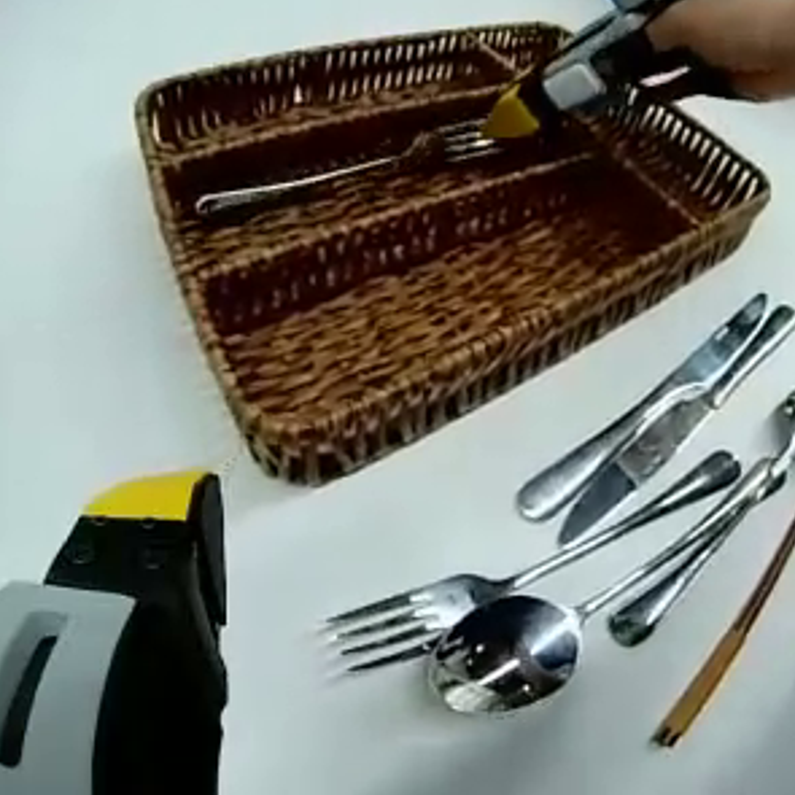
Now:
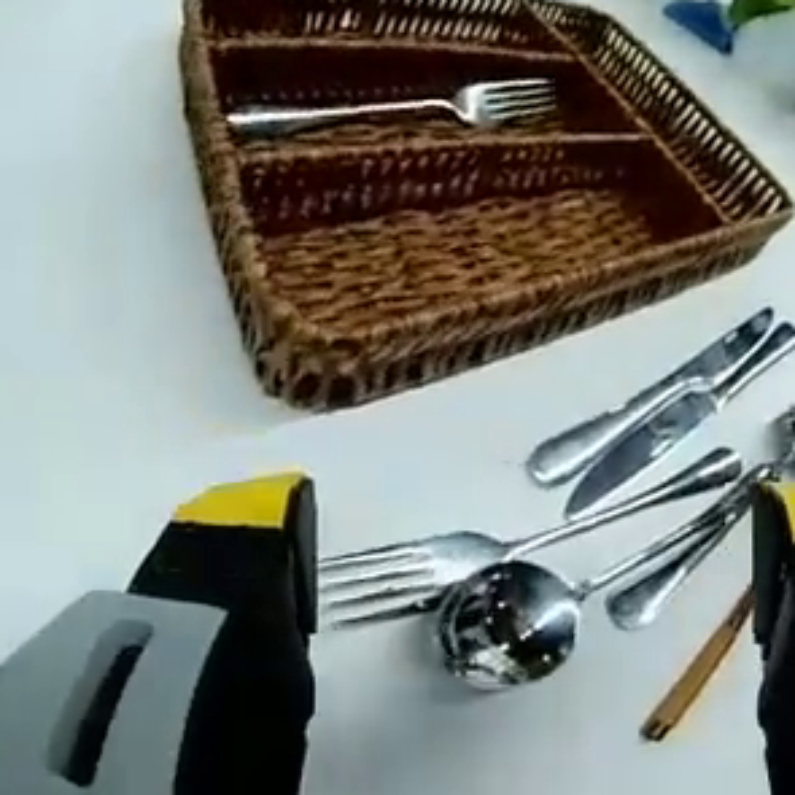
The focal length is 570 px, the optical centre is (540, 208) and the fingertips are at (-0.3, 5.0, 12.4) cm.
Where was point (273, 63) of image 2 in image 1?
[230, 161]
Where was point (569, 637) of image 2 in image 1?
[570, 660]
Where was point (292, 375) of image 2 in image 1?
[280, 461]
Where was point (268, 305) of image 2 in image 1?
[240, 410]
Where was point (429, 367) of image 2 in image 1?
[408, 429]
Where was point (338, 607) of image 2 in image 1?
[346, 658]
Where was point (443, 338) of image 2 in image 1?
[411, 401]
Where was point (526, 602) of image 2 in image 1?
[524, 632]
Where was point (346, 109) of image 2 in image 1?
[306, 189]
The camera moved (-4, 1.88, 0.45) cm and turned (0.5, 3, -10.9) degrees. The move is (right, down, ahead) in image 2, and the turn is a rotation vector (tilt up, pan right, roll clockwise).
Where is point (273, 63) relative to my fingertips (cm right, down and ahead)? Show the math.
Match in image 1: (230, 161)
Lens distortion: too large to triangulate
Estimated depth ≈ 25.7 cm
Right of the camera ≈ -13.4 cm
Down from the camera ≈ -7.3 cm
Offset = (right, down, depth) - fingertips = (-13.4, -7.3, 25.7) - (-0.3, 5.0, 12.4) = (-13.1, -12.3, 13.3) cm
Would the fingertips close on that exact spot? no
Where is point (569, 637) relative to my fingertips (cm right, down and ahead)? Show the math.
Match in image 1: (570, 660)
Lens distortion: too large to triangulate
Estimated depth ≈ 14.7 cm
Right of the camera ≈ 1.0 cm
Down from the camera ≈ 13.9 cm
Offset = (right, down, depth) - fingertips = (1.0, 13.9, 14.7) - (-0.3, 5.0, 12.4) = (1.3, 8.9, 2.3) cm
Would the fingertips close on that exact spot? no
